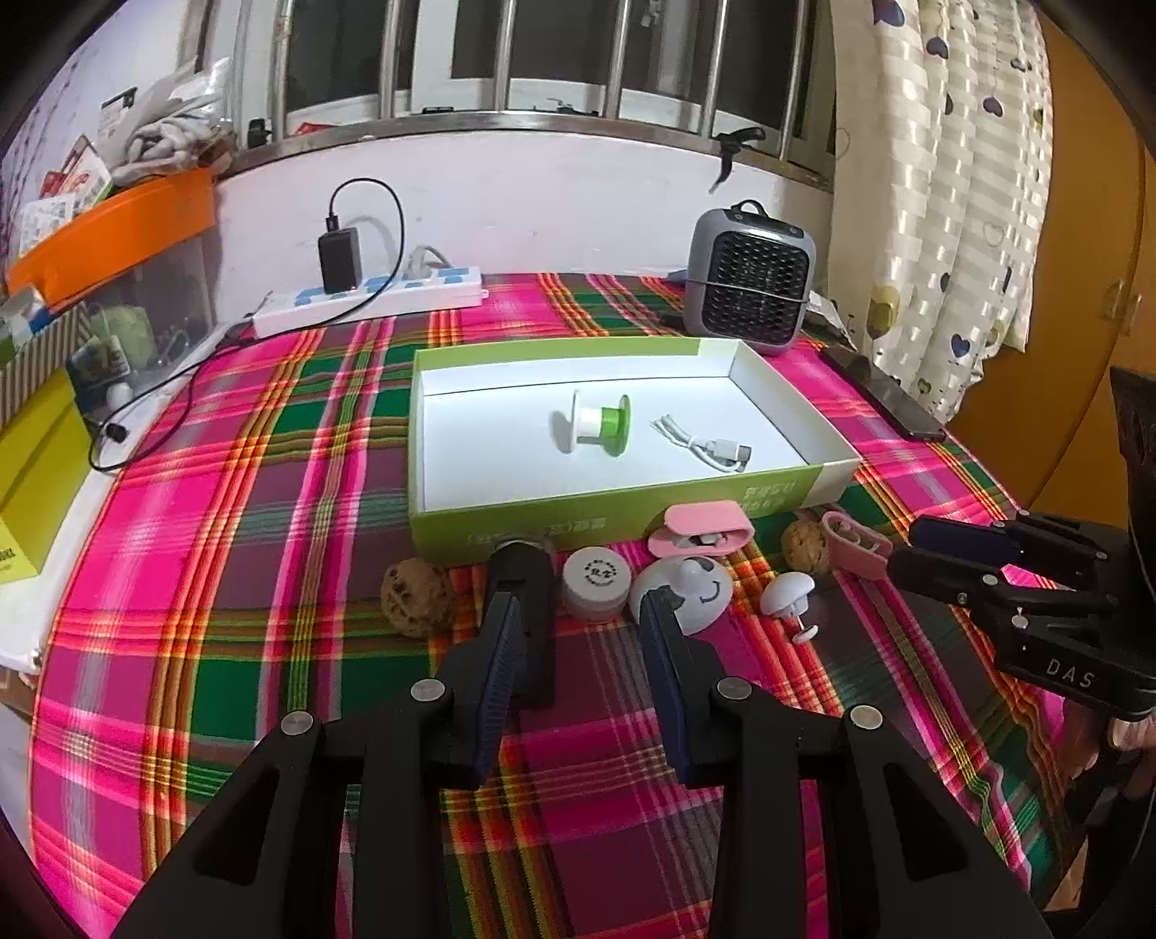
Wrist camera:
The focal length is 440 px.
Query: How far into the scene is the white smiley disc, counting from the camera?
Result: 16.4 centimeters
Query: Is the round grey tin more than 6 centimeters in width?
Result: no
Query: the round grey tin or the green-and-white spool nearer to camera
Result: the round grey tin
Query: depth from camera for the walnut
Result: 14.9 centimeters
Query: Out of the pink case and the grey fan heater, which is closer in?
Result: the pink case
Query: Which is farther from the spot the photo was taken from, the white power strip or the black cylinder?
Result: the white power strip
